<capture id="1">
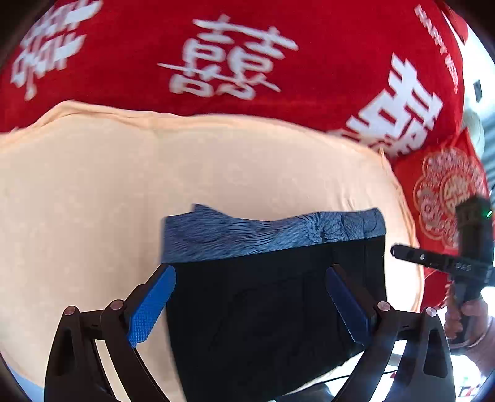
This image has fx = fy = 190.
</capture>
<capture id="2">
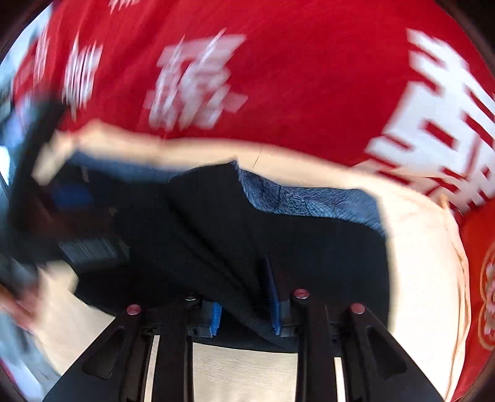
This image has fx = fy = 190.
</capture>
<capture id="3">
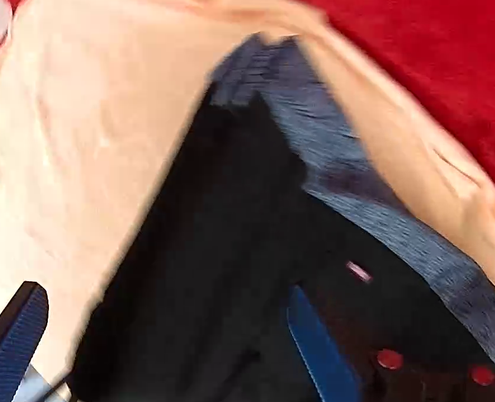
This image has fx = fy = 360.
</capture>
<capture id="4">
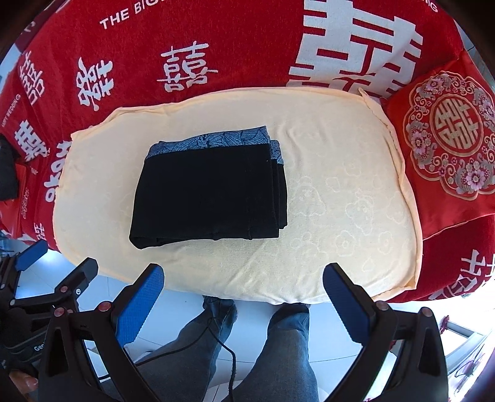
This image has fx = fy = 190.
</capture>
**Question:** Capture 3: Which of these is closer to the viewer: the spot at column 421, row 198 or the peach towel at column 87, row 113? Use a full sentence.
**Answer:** Between the spot at column 421, row 198 and the peach towel at column 87, row 113, the one closer to the camera is the spot at column 421, row 198.

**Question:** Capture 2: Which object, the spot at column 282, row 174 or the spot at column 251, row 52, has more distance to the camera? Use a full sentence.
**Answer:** Of the spot at column 282, row 174 and the spot at column 251, row 52, the more remote from the camera is the spot at column 282, row 174.

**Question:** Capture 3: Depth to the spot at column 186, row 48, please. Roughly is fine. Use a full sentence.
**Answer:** The spot at column 186, row 48 lies at roughly 10 inches from the camera.

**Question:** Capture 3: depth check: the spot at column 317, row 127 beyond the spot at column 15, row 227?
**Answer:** no

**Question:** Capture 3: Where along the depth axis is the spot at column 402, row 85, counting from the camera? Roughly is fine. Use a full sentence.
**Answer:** Relative to the camera, the spot at column 402, row 85 sits at a depth of 9 inches.

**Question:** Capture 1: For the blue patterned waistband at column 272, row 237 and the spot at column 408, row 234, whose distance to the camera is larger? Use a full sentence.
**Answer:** Checking the blue patterned waistband at column 272, row 237 against the spot at column 408, row 234, the farther from the camera turns out to be the spot at column 408, row 234.

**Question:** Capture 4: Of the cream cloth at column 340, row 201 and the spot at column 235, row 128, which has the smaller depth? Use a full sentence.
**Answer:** Between the cream cloth at column 340, row 201 and the spot at column 235, row 128, the one closer to the camera is the cream cloth at column 340, row 201.

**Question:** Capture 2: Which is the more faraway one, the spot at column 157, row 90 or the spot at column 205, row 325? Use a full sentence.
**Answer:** Depth comparison of the spot at column 157, row 90 and the spot at column 205, row 325: the farther is the spot at column 157, row 90.

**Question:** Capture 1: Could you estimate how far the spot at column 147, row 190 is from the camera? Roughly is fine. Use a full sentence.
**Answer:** Relative to the camera, the spot at column 147, row 190 sits at a depth of 9 inches.

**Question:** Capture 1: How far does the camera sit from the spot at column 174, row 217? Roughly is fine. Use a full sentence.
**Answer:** The image puts the spot at column 174, row 217 at a depth of 7 inches.

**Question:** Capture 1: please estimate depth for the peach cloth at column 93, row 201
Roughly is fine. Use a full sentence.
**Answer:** The peach cloth at column 93, row 201 lies at roughly 8 inches from the camera.

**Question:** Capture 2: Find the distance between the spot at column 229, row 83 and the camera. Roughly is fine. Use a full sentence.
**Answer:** Judging by eye, the spot at column 229, row 83 is 8 inches from the camera.

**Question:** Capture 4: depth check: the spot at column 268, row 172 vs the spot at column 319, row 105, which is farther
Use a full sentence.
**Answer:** Of the spot at column 268, row 172 and the spot at column 319, row 105, the one sitting further away is the spot at column 319, row 105.

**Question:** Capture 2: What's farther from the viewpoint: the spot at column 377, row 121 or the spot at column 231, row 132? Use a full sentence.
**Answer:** Between the spot at column 377, row 121 and the spot at column 231, row 132, the more distant from the lens is the spot at column 231, row 132.

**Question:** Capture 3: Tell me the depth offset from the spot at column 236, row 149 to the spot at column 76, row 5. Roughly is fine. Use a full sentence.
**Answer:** The spot at column 76, row 5 is farther from the camera than the spot at column 236, row 149 by 3 inches.

